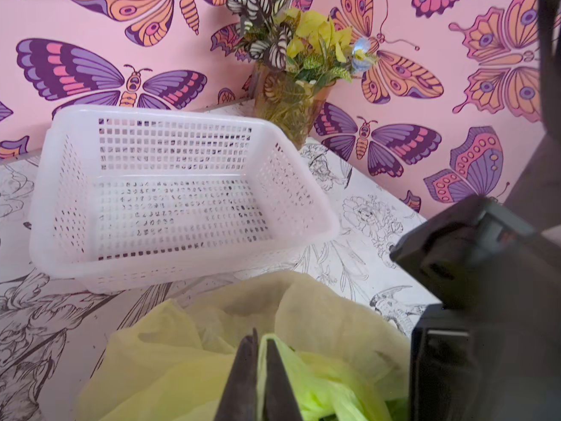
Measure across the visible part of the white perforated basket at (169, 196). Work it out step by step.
True size ≈ 35.4 cm
Edges: (33, 193), (336, 217)
Size in the image = sqrt((336 - 33)^2 + (217 - 193)^2) = 304 px
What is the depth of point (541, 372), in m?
0.083
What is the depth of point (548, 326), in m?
0.085
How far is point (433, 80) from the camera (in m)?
0.593
